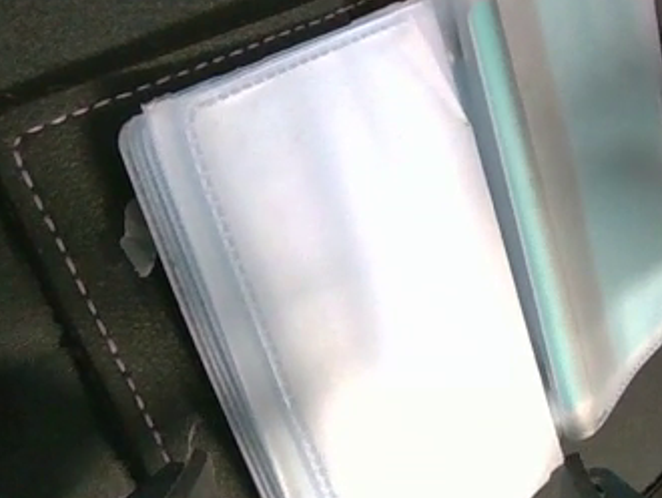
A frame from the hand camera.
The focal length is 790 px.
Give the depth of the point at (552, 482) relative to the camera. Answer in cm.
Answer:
17.8
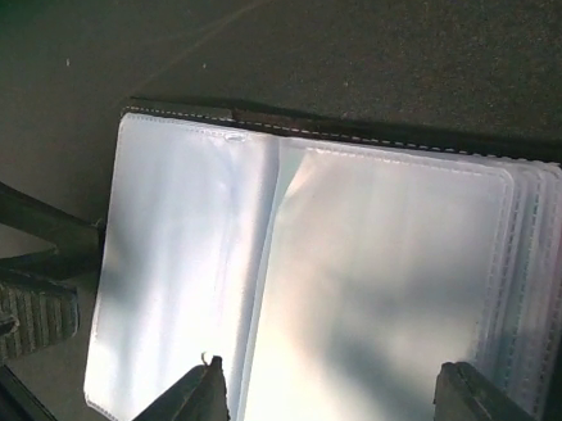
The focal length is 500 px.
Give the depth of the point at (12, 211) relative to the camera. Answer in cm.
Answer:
17.2
